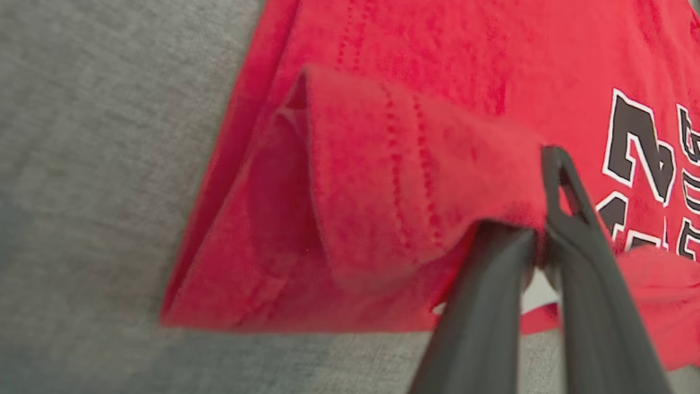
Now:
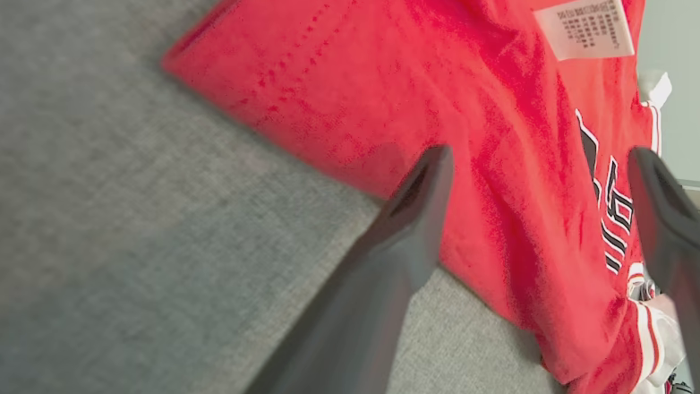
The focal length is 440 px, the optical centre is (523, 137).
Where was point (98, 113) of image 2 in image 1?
[132, 381]
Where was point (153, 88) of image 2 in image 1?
[164, 340]
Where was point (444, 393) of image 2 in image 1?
out of view
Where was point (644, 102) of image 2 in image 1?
out of view
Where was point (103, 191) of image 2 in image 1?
out of view
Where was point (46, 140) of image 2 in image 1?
out of view
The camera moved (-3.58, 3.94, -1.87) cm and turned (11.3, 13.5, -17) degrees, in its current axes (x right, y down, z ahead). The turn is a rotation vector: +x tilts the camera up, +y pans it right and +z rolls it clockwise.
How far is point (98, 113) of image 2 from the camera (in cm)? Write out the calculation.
Same point in image 1: (132, 381)
Lens distortion: too large to triangulate
Depth by eye: about 7.2 cm
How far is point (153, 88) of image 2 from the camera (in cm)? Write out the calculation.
Same point in image 1: (164, 340)
Lens distortion: too large to triangulate
Depth by eye: about 7.8 cm
